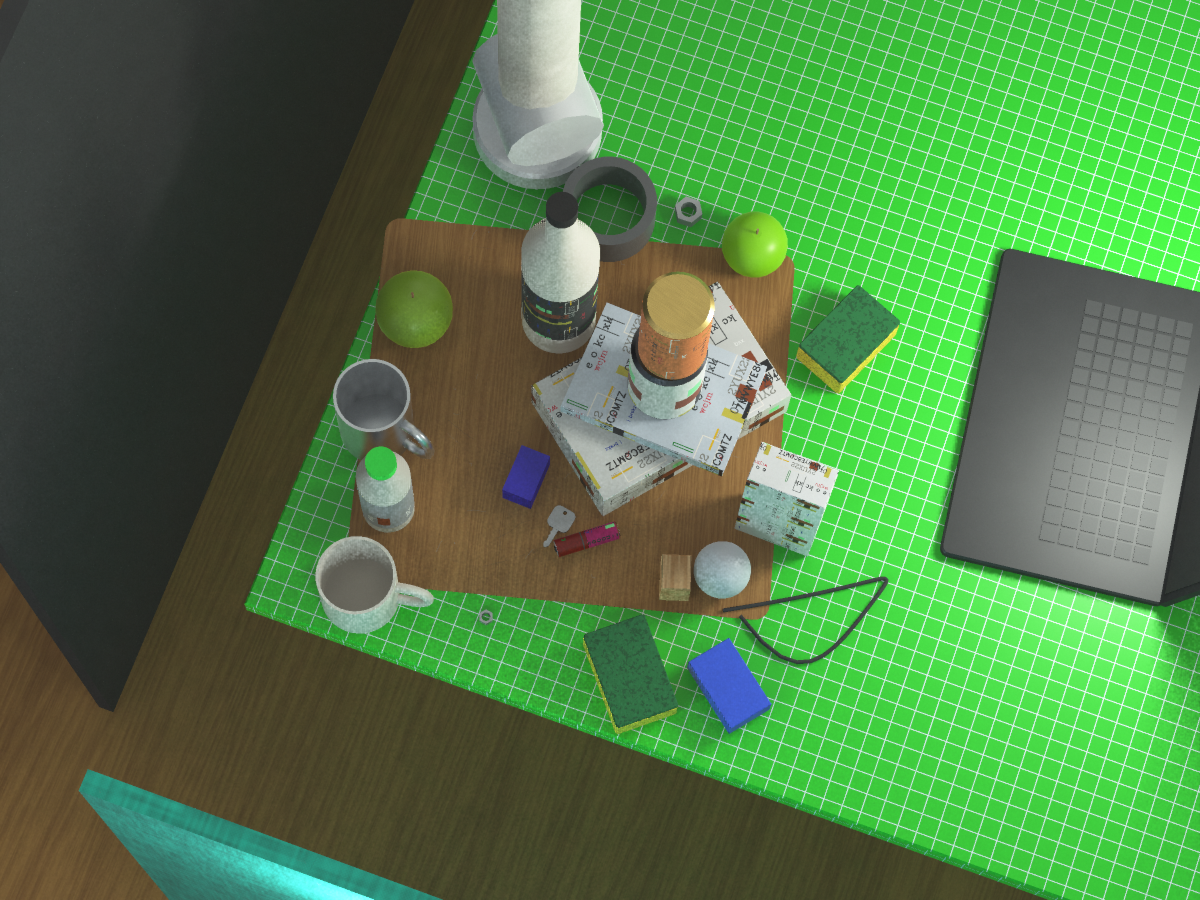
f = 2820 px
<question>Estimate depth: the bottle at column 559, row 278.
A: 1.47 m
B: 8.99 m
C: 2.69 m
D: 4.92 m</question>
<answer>C</answer>
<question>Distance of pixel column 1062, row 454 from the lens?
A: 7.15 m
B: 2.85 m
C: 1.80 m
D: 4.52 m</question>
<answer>B</answer>
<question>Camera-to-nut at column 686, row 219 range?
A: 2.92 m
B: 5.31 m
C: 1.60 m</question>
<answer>A</answer>
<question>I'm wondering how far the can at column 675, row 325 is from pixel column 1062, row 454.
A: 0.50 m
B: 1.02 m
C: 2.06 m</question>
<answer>A</answer>
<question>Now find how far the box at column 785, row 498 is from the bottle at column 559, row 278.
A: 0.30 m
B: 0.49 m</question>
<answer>A</answer>
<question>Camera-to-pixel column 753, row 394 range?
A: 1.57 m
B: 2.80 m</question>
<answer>B</answer>
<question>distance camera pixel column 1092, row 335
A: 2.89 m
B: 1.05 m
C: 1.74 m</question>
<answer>A</answer>
